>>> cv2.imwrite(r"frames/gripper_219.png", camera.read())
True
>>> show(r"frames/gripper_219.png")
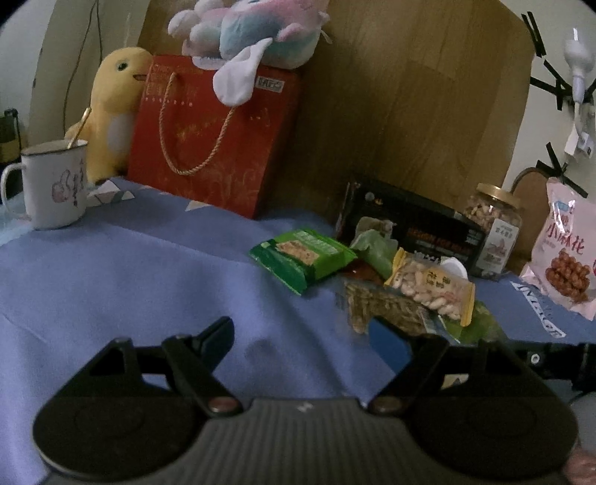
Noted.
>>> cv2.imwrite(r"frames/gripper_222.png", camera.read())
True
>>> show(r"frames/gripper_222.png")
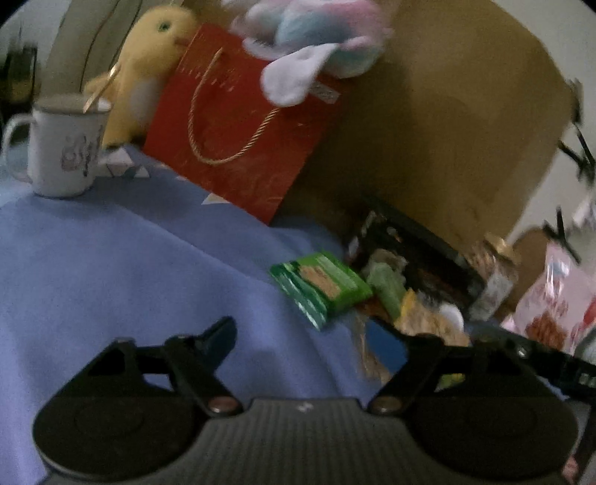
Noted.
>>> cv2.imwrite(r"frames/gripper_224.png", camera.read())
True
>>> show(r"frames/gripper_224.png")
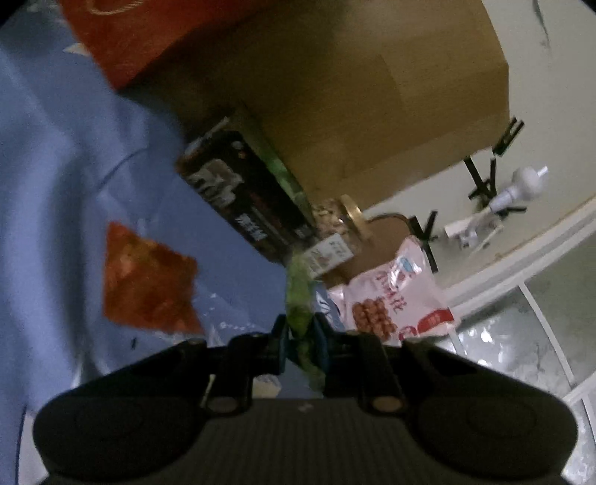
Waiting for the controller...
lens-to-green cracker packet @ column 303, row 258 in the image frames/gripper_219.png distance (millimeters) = 234
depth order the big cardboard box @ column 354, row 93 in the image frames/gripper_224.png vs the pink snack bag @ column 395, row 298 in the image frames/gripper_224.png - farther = pink snack bag
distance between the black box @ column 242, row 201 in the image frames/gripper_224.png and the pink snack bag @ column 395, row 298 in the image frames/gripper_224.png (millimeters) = 369
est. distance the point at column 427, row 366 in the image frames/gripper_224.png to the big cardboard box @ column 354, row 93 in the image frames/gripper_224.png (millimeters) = 397
